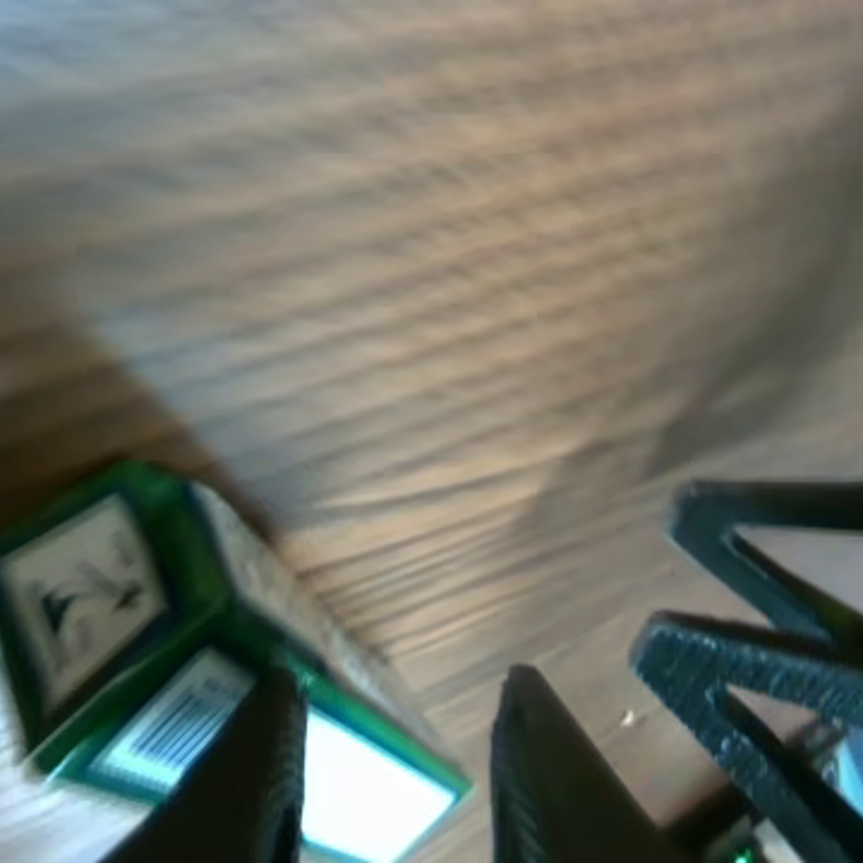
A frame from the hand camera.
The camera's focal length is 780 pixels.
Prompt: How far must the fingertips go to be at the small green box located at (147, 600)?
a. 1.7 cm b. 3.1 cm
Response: b

